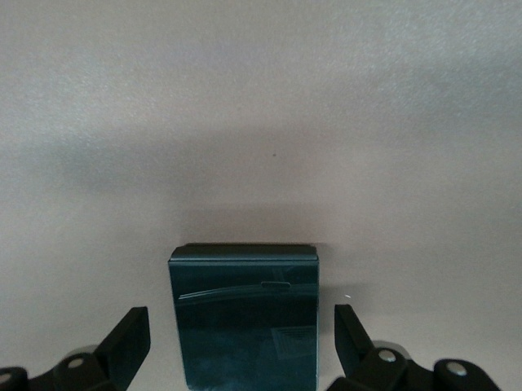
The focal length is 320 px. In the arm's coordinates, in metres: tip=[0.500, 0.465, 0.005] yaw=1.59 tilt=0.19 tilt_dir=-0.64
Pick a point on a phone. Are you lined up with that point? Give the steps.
Phone: at (245, 318)
Spot straight below the gripper: (242, 311)
Error right in the image: about 0.003 m
Error up in the image: about 0.003 m
Image right, in the arm's axes = (cos(yaw), sin(yaw)) = (cos(1.59), sin(1.59)) = (-0.019, 1.000)
Image up, in the arm's axes = (-sin(yaw), cos(yaw)) = (-1.000, -0.019)
Move = error right * image right + error up * image up = 0.003 * (-0.019, 1.000) + 0.003 * (-1.000, -0.019) = (-0.003, 0.003) m
Target = tip + move = (0.500, 0.465) + (-0.003, 0.003) = (0.497, 0.468) m
Length of the move = sqrt((-0.003)^2 + 0.003^2) = 0.004 m
Lined up (within 0.02 m)? 0.004 < 0.02, so yes
